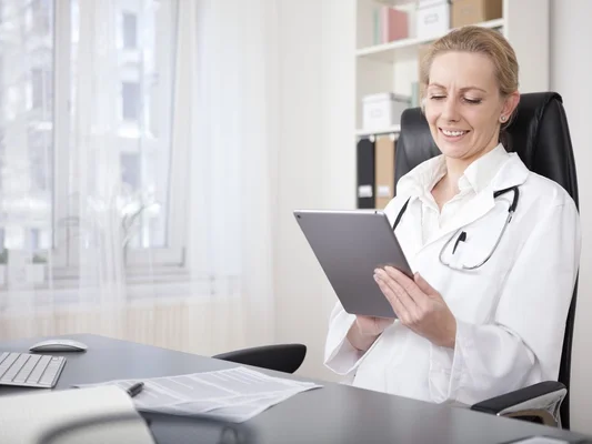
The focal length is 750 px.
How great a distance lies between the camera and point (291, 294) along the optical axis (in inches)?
142

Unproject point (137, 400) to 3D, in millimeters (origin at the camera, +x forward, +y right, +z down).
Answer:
(944, -199, 223)

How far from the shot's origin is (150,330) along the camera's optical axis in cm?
293

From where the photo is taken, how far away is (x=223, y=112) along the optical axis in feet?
10.6

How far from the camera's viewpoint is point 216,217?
321 centimetres

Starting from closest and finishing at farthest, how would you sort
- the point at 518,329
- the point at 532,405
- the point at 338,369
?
1. the point at 532,405
2. the point at 518,329
3. the point at 338,369

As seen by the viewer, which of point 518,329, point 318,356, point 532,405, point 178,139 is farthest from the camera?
point 318,356

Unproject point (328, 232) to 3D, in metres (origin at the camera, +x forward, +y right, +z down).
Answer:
(1.35, 0.06, 0.02)

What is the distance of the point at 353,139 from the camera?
3.55 m

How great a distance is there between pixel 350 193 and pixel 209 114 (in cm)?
80

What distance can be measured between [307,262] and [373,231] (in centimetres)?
241

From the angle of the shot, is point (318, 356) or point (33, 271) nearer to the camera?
point (33, 271)

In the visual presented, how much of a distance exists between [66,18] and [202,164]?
779 mm

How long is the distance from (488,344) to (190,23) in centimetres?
215

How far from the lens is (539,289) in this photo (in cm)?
145

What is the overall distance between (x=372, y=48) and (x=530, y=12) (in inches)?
29.4

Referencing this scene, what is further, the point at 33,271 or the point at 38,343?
the point at 33,271

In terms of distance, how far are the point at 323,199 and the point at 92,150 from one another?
1.33 metres

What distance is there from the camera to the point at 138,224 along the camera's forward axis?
2939 millimetres

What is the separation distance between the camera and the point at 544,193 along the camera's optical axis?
1.53 metres

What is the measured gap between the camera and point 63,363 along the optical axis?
4.14 feet

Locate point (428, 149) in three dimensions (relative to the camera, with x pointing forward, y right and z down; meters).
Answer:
(1.85, 0.32, -0.18)
